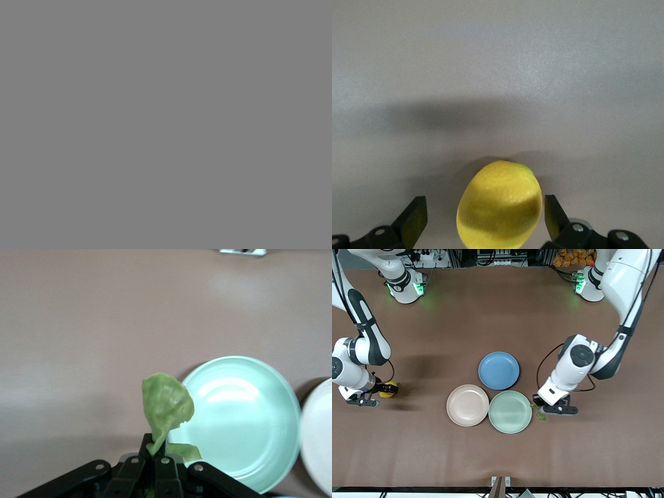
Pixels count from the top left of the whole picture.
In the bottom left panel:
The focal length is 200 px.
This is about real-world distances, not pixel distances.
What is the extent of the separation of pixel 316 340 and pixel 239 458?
24.2 cm

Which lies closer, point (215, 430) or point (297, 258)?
point (215, 430)

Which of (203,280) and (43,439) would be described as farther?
(203,280)

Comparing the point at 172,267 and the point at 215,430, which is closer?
the point at 215,430

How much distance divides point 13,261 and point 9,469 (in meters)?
0.280

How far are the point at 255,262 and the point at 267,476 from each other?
341mm

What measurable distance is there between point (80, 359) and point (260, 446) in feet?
0.955

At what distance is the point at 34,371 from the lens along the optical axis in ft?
0.885

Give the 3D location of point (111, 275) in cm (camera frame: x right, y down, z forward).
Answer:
(-8.4, -15.0, 29.8)

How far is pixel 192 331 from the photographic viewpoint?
0.309 metres

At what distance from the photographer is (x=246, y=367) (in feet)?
0.980

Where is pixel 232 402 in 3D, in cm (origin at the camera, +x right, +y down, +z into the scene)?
(9.7, 4.0, 30.0)

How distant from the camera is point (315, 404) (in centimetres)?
31.7

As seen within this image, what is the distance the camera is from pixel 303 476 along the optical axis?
313 millimetres

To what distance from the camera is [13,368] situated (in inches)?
10.48

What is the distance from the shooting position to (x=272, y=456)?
299 mm

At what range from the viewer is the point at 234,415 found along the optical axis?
0.978 feet
